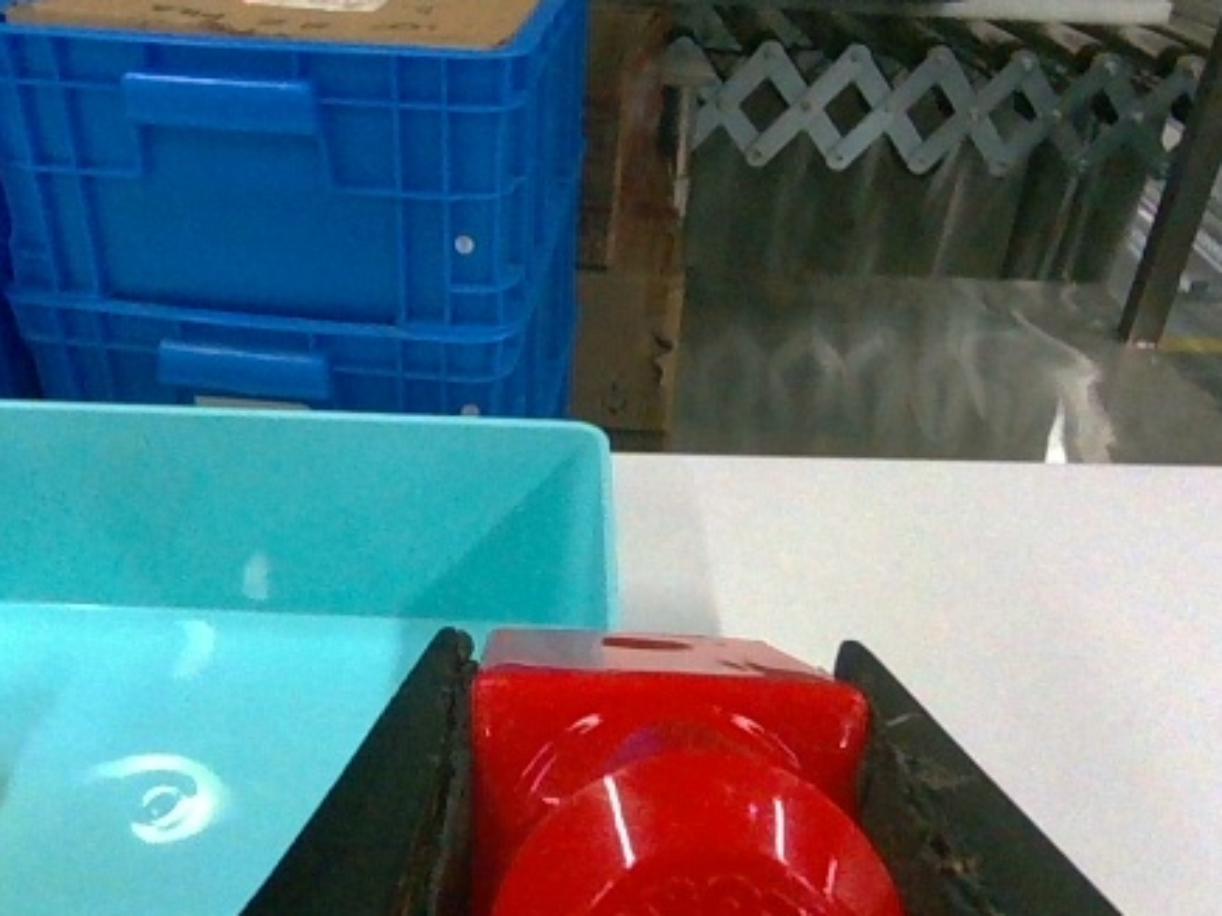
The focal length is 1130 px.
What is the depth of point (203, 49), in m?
0.58
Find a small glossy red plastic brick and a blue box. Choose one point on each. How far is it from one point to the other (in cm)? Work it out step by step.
Small glossy red plastic brick: pixel (686, 908), depth ≈ 6.8 cm
Blue box: pixel (262, 178), depth ≈ 61.9 cm
Offset in the image plane ≈ 23.0 cm
Depth offset = 61.9 − 6.8 = 55.1 cm
Distance = √(offset in the image plane² + depth offset²) = √(23.0² + 55.1²) = 59.7 cm
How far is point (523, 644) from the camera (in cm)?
9.3
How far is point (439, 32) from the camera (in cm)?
66.9
